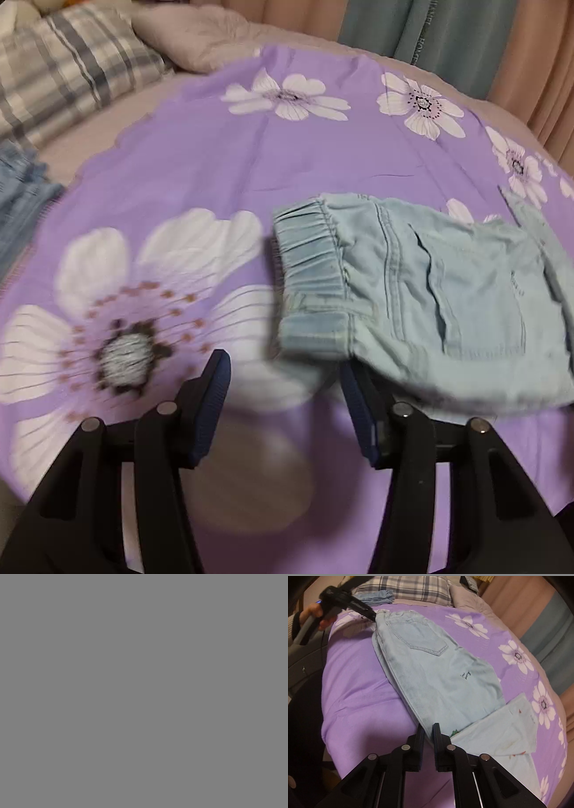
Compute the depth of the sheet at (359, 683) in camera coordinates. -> 5.1 inches.
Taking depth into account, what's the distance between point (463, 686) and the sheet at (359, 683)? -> 6.3 inches.
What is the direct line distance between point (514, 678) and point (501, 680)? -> 4.9 inches.
